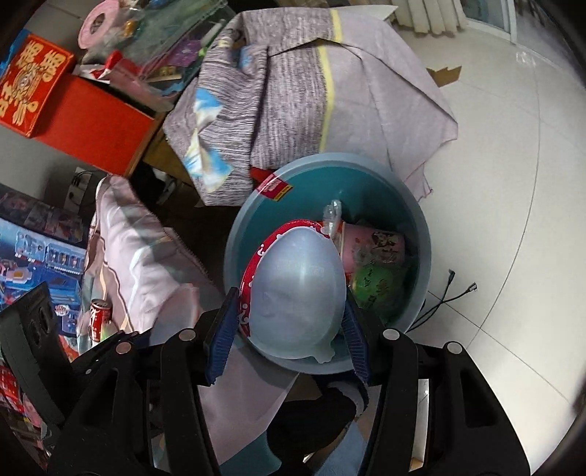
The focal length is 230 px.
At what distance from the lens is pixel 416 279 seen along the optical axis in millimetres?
166

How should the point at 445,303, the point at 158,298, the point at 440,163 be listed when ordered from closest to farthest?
1. the point at 158,298
2. the point at 445,303
3. the point at 440,163

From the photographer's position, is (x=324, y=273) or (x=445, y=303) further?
(x=445, y=303)

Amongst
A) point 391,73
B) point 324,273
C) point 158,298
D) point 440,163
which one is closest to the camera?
point 324,273

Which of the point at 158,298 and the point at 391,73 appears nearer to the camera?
the point at 158,298

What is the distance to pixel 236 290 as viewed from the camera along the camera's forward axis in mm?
113

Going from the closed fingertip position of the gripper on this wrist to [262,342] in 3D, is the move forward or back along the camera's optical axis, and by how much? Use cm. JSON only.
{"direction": "back", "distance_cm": 2.5}

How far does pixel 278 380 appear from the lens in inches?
7.52

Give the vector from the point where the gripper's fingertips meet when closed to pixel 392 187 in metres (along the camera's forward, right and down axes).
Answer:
(0.067, 0.097, -0.083)

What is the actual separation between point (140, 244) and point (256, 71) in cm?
30.8

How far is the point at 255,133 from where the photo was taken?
0.265 meters

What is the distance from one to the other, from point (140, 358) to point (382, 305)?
241mm

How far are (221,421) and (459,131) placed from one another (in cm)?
87.3

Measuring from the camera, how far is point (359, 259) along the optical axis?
25.7cm

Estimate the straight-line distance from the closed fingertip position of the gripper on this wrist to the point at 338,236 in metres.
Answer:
0.181

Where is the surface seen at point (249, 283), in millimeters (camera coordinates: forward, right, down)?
(115, -21, 25)

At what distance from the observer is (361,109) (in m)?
0.284

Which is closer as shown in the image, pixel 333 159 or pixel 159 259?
pixel 333 159

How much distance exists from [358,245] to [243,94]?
0.257 metres

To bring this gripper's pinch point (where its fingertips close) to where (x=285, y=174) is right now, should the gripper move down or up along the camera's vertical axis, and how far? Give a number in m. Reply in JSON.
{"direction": "up", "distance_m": 0.112}

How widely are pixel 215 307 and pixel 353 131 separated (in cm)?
30.5

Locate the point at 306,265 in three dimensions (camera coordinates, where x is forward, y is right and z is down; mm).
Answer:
(115, 9, 15)

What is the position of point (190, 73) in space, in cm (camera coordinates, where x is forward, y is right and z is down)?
(40.6, -24.4, -40.1)

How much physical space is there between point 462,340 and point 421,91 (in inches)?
22.85

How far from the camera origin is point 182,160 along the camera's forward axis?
350 millimetres

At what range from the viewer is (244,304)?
11.3cm

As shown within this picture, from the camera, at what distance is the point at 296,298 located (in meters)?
0.112
